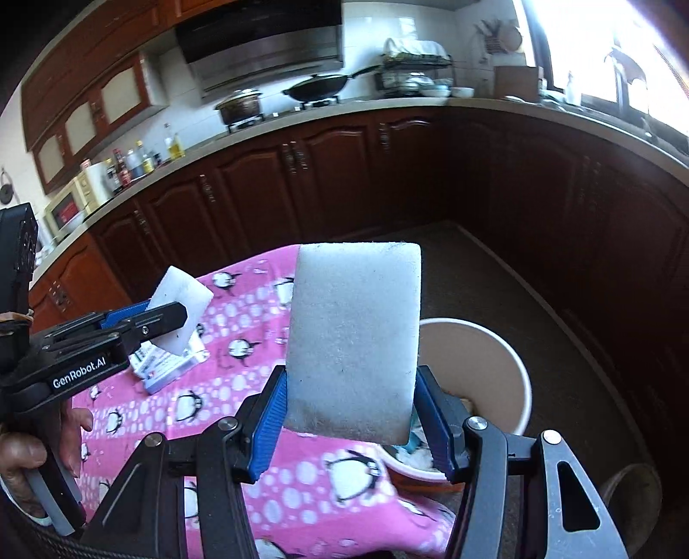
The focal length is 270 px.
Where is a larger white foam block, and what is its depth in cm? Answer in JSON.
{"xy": [352, 346], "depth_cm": 10.4}
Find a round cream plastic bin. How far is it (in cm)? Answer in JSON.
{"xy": [472, 363], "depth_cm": 45.2}
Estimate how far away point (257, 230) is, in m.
1.237
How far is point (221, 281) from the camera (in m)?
0.432
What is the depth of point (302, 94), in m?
1.030
